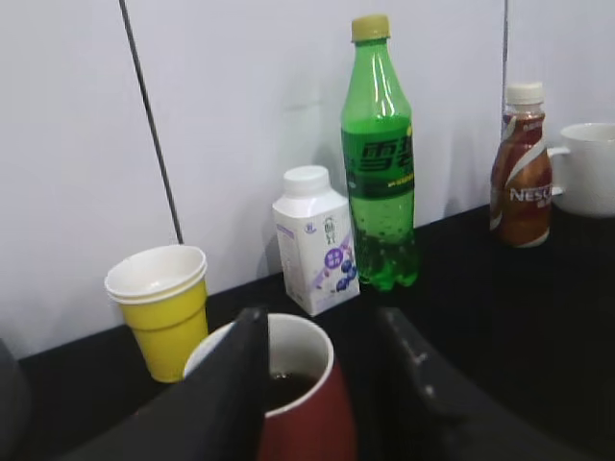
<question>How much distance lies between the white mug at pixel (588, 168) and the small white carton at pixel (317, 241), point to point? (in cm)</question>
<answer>32.5</answer>
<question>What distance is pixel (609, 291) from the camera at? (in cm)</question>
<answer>38.5</answer>
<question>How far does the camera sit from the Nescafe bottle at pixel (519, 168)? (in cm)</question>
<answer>45.2</answer>
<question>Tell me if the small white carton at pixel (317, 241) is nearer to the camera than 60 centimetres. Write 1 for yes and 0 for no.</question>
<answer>1</answer>
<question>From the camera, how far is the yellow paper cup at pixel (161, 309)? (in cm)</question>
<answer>32.2</answer>
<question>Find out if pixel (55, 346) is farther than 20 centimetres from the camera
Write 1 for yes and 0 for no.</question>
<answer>1</answer>
